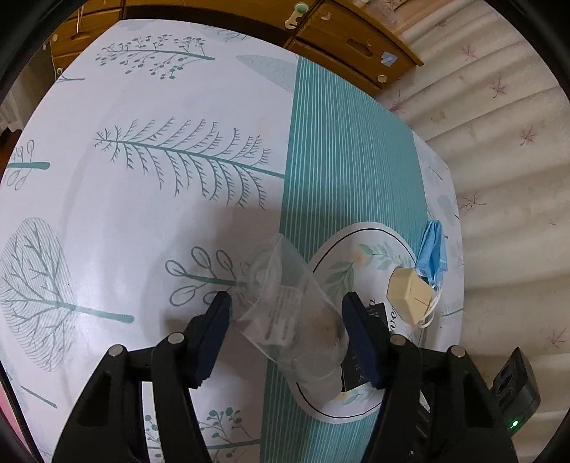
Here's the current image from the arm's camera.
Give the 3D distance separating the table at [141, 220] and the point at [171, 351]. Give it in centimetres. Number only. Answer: 7.8
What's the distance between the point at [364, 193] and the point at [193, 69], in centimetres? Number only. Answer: 19.5
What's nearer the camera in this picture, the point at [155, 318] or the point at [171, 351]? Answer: point at [171, 351]
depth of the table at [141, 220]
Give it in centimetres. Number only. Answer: 10.8
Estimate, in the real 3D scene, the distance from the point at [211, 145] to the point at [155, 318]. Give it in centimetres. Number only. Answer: 11.5
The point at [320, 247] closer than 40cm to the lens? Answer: yes
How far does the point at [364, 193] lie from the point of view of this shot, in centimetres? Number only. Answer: 19.6
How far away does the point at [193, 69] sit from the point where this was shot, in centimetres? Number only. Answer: 13.4
